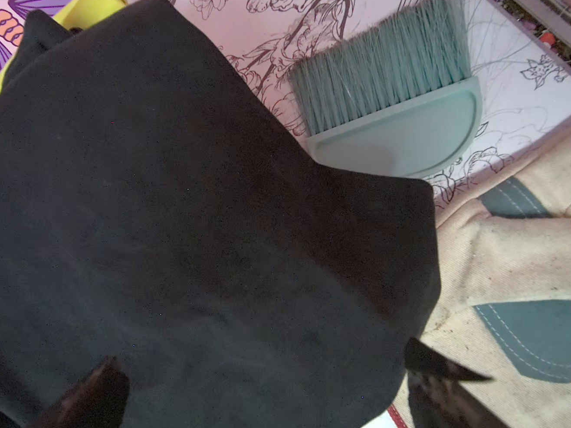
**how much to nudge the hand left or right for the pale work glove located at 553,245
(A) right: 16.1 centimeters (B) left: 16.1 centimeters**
A

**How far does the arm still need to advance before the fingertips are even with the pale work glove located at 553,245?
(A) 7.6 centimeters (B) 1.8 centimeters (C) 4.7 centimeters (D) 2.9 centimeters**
A

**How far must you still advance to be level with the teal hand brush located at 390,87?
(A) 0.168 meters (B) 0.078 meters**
A

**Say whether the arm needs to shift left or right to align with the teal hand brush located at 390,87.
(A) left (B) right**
B

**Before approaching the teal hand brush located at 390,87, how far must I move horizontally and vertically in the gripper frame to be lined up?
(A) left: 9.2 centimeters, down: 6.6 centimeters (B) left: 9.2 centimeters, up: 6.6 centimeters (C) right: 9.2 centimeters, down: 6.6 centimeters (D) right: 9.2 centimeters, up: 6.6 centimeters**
D

